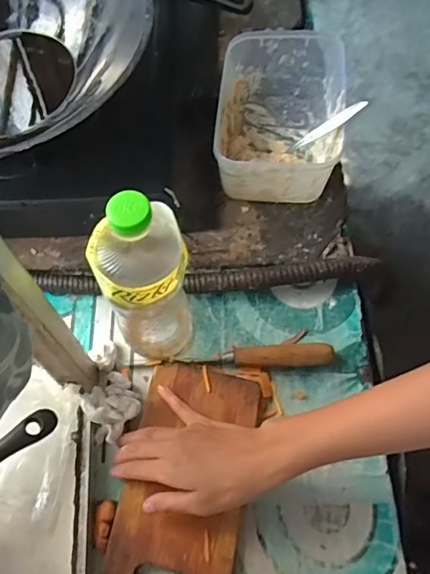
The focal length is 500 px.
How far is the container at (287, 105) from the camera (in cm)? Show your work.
Opposite edges: (279, 30), (279, 202)
True size ≈ 20.7 cm
Apparent size = 202 - 30 = 172 px
Depth = focal length × true size / apparent size = 500 × 20.7 / 172 = 60.2 cm
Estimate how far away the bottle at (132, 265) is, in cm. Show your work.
Opposite edges: (113, 194), (177, 354)
True size ≈ 15.3 cm
Apparent size = √((177 - 113)² + (354 - 194)²) = 172 px
Depth = focal length × true size / apparent size = 500 × 15.3 / 172 = 44.5 cm
